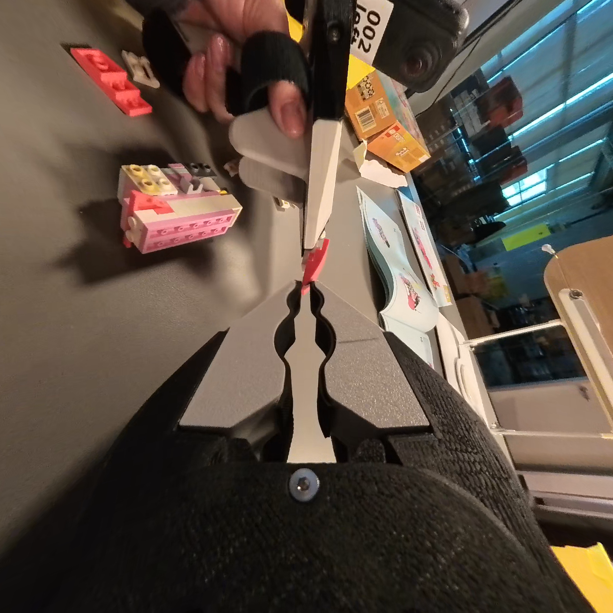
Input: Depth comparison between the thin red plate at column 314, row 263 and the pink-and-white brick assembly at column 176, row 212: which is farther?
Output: The thin red plate, it's more distant.
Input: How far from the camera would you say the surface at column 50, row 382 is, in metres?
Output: Maybe 0.088 m.
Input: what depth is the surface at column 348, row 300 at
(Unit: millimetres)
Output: 246 mm from the camera.
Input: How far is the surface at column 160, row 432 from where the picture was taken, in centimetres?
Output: About 6.3 cm.
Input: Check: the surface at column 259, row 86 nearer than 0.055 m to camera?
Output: No.
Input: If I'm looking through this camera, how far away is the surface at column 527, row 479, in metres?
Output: 3.038 m, roughly.
